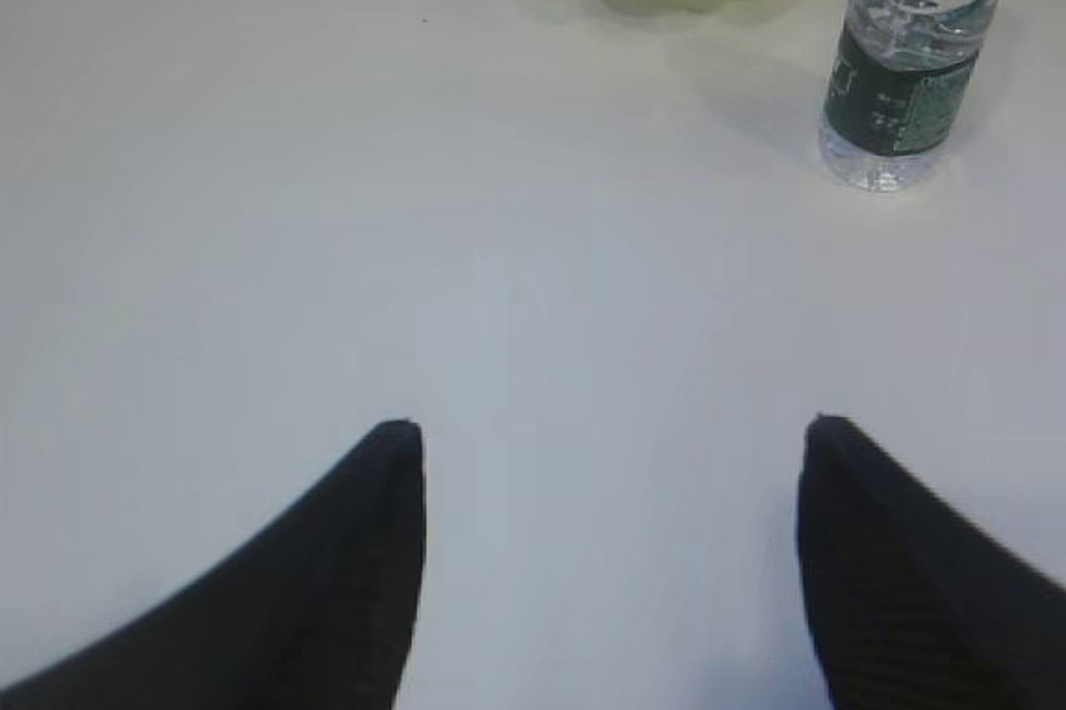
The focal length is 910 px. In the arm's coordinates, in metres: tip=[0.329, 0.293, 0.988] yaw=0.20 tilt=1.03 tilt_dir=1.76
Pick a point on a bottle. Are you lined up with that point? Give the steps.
Bottle: pixel (920, 13)
Where the gripper would land if lowered straight down: below the image
Gap right in the image: about 0.125 m
Gap up in the image: about 0.242 m
Image right, in the arm's axes = (cos(yaw), sin(yaw)) = (cos(0.20), sin(0.20)) = (0.980, 0.199)
Image up, in the arm's axes = (-sin(yaw), cos(yaw)) = (-0.199, 0.980)
Move = gap right * image right + gap up * image up = 0.125 * (0.980, 0.199) + 0.242 * (-0.199, 0.980) = (0.074, 0.262) m
New position = tip + move = (0.329, 0.293) + (0.074, 0.262) = (0.403, 0.555) m
Length of the move = sqrt(0.074^2 + 0.262^2) = 0.272 m
Lined up (within 0.02 m)? 0.272 >= 0.02, so no
